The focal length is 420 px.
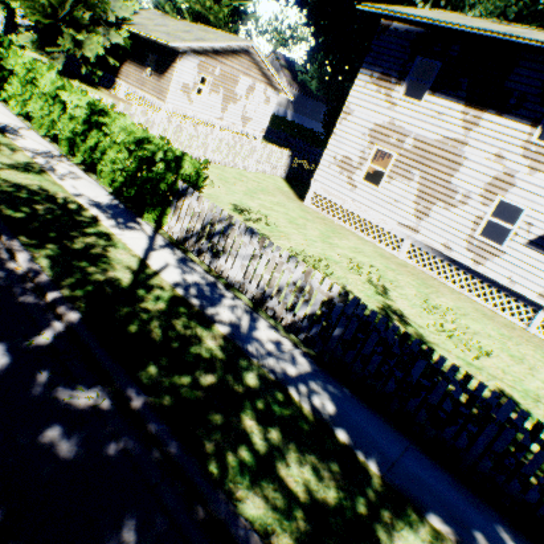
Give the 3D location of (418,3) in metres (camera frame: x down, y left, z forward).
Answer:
(-16.77, -9.11, 26.08)

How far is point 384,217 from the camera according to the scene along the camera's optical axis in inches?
676

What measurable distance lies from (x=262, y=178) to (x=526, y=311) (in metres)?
13.1

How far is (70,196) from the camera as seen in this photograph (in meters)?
9.27

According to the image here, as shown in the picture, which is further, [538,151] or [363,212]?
[363,212]

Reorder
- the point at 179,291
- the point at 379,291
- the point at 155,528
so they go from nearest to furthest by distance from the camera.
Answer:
the point at 155,528 → the point at 179,291 → the point at 379,291

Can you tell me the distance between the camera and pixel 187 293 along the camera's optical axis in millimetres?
7447

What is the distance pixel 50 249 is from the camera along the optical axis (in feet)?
22.7

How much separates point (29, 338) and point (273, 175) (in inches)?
791

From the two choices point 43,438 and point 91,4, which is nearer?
point 43,438

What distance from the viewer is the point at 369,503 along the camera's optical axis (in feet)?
15.8

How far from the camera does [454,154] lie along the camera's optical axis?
15444 mm

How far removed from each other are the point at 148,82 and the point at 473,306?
2381 cm

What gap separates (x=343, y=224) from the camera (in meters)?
18.3

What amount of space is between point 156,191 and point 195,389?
5531 millimetres

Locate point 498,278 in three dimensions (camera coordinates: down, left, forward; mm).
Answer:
(192, -7701, 14804)

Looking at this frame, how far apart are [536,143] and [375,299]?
8.05 metres

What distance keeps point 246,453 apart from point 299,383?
5.90ft

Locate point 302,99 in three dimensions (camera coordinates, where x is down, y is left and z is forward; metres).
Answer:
(-29.77, -5.17, 72.11)

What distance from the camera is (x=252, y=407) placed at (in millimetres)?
5455

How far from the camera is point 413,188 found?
1639 cm

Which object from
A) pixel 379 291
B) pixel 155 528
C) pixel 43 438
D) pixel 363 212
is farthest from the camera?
pixel 363 212

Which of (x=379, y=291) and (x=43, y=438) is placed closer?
(x=43, y=438)
